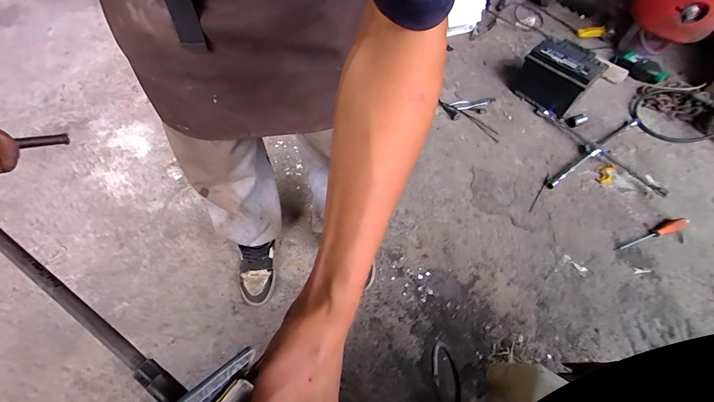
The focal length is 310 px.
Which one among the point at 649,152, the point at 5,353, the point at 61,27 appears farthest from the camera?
the point at 61,27

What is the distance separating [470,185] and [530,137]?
39.8cm

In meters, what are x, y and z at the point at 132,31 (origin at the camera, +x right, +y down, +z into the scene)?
(-0.293, -0.221, 0.409)

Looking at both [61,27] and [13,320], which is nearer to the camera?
[13,320]

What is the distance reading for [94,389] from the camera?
83.6cm

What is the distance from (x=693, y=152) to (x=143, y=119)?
2.106 metres

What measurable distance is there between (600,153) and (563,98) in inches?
10.31

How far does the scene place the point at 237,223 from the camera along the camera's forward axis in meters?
0.784

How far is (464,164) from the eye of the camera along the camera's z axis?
1203 millimetres

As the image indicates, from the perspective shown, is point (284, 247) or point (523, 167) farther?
point (523, 167)

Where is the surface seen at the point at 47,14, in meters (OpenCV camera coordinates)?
(-1.704, -1.026, 1.730)

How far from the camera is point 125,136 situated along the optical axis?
1285 millimetres

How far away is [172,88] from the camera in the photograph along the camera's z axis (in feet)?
1.512

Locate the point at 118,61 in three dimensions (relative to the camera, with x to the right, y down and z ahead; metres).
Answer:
(-1.185, -0.694, 1.559)

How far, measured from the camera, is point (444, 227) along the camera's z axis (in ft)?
3.435

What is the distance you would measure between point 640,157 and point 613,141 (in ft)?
0.358

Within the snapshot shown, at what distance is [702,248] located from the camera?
3.138 ft

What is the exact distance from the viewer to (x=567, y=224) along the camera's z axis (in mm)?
1071

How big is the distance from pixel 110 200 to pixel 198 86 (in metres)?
0.953

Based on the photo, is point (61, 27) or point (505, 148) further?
point (61, 27)

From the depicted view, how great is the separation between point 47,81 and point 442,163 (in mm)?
1811

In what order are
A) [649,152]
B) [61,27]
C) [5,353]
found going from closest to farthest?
[5,353], [649,152], [61,27]

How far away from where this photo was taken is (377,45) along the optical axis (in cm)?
22.0
